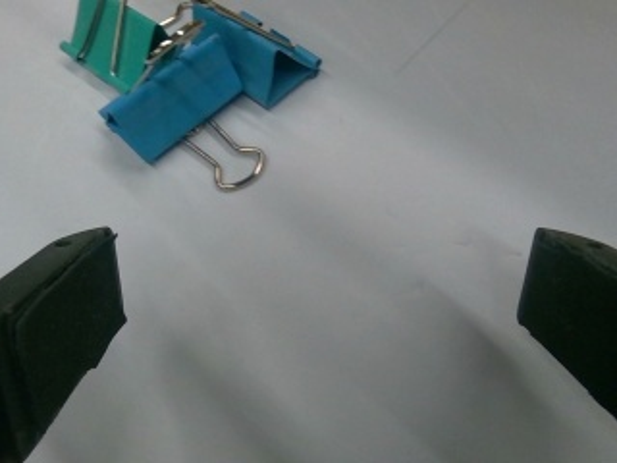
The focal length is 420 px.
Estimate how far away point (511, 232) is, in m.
0.12
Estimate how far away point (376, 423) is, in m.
0.10
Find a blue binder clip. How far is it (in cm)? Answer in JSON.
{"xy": [157, 116], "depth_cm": 13.1}
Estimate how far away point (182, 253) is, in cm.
12.1
